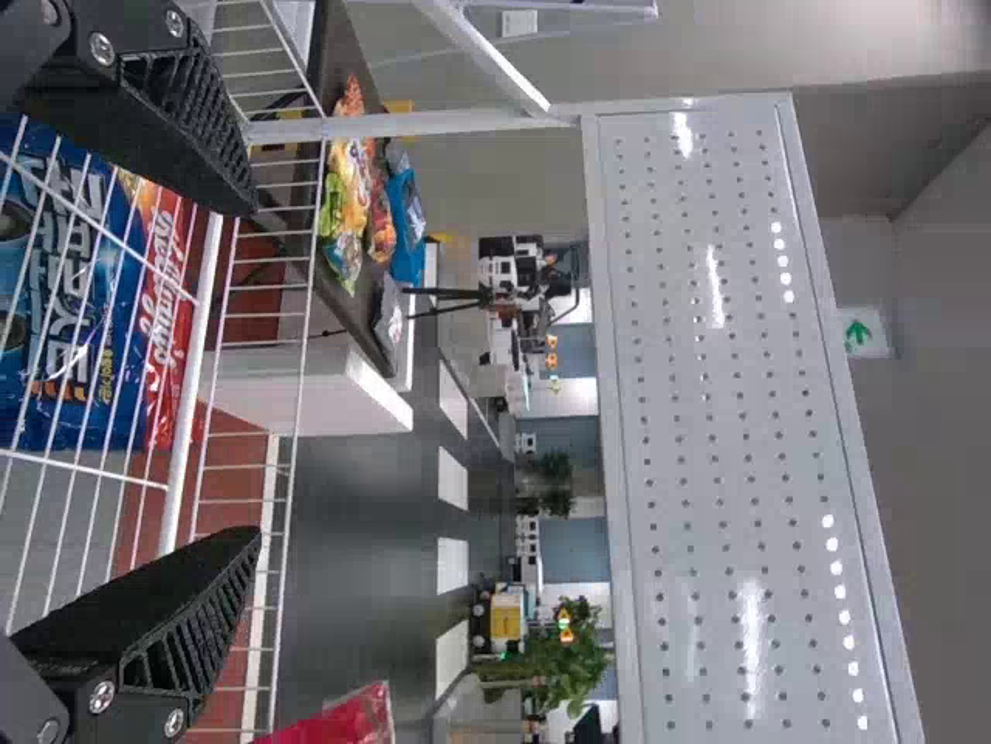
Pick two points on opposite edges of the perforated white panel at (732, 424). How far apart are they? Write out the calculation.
Actual size ≈ 19.0 cm
Edges: (600, 433), (858, 416)
Size in pixels = √((858 - 600)² + (433 - 416)²) = 259 px
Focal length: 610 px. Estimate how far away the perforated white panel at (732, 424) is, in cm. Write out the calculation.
Distance = focal length · actual size / size in pixels = 610 · 19.0 / 259 = 44.7 cm
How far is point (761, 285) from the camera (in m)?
0.488
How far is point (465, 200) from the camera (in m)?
2.430
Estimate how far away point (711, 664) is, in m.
0.405
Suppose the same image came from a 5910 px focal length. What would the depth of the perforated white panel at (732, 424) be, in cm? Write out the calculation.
Distance = focal length · actual size / size in pixels = 5910 · 19.0 / 259 = 433.6 cm
